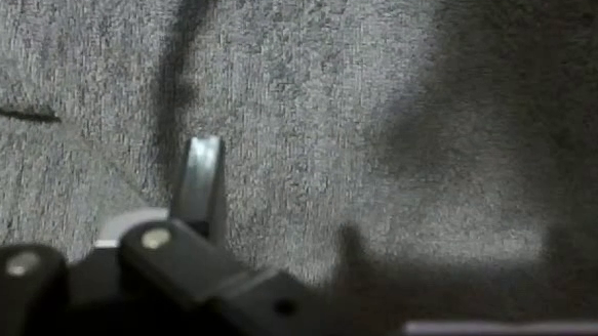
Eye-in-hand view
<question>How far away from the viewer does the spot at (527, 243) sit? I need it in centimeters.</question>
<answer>approximately 41.4 cm</answer>
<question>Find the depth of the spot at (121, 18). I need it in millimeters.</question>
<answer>approximately 374 mm</answer>
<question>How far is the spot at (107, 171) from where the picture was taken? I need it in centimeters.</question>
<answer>approximately 42.0 cm</answer>
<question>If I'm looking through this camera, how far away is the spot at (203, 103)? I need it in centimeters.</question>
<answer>approximately 38.9 cm</answer>
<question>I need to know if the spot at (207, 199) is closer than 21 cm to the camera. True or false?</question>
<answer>true</answer>
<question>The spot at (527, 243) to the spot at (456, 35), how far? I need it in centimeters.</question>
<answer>approximately 12.2 cm</answer>
